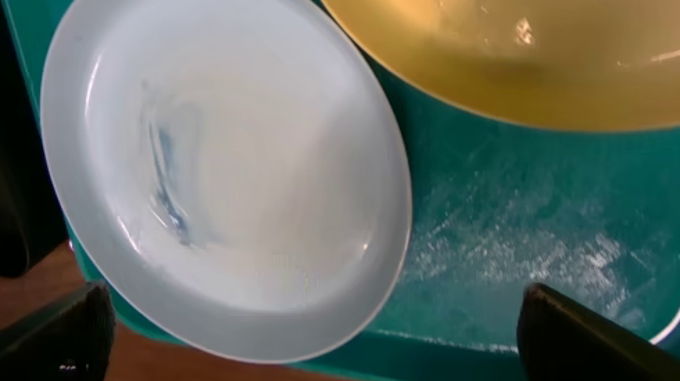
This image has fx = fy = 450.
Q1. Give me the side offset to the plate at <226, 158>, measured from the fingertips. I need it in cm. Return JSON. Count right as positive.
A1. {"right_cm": -4.1}

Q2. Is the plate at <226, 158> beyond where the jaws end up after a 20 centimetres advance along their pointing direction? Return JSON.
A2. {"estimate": false}

